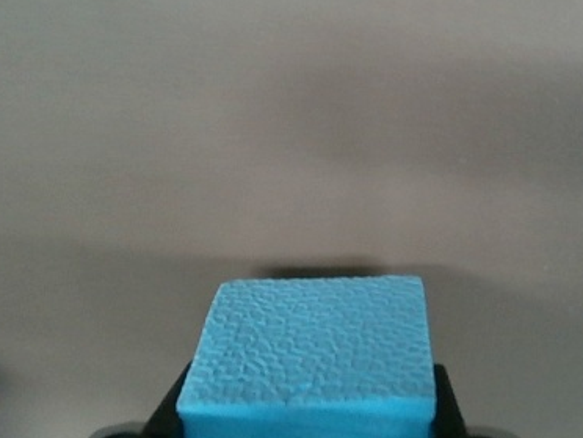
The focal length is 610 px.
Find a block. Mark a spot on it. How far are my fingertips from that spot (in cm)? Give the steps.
Where the fingertips would meet: at (319, 394), depth ≈ 16.4 cm
Block: at (309, 397), depth ≈ 12.4 cm
Forward = object depth − fingertip depth = 12.4 − 16.4 = -4.0 cm
Right of the fingertips ≈ 0.1 cm
Down from the fingertips ≈ -1.4 cm
Total distance = √(forward² + right² + down²) = √((-4.0)² + 0.1² + (-1.4)²) = 4.2 cm
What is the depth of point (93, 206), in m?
0.197
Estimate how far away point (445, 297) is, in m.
0.204
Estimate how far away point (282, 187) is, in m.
0.193
